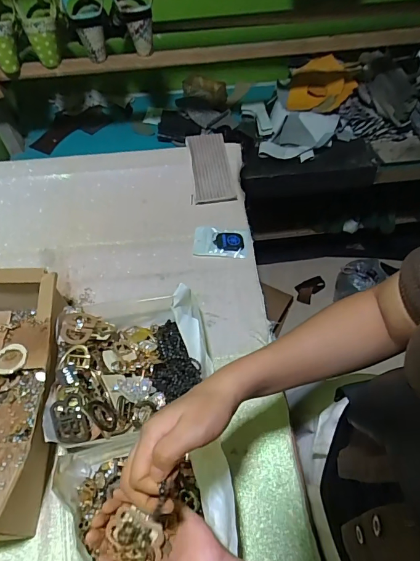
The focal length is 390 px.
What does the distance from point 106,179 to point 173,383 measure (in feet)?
1.505

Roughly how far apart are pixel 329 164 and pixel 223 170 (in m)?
0.332

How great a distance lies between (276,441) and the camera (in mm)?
523

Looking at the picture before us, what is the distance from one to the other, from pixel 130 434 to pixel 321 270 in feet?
3.858

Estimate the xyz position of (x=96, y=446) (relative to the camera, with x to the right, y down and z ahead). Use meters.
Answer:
(-0.137, 0.199, 0.470)

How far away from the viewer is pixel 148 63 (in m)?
0.850

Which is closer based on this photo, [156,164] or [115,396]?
[115,396]

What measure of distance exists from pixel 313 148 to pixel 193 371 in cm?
68.0

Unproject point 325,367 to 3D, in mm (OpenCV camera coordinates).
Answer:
(112, 85, 382)

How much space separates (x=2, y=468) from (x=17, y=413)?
71 millimetres

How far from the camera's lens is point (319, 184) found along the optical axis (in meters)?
1.016

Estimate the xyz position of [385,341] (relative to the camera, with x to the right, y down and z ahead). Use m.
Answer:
(0.174, 0.060, 0.390)

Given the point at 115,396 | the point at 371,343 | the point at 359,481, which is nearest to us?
the point at 359,481

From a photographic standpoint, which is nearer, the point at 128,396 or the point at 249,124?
the point at 128,396

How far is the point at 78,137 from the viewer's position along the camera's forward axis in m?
1.106

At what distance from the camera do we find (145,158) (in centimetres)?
81.3

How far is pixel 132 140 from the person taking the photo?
42.86 inches

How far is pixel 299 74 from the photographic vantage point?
39.98 inches

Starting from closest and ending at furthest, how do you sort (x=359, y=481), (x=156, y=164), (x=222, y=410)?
(x=222, y=410) → (x=359, y=481) → (x=156, y=164)

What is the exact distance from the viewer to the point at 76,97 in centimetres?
117.5

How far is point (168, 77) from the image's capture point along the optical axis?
1124 millimetres

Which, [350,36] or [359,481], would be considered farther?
[350,36]

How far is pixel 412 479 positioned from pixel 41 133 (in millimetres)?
1134
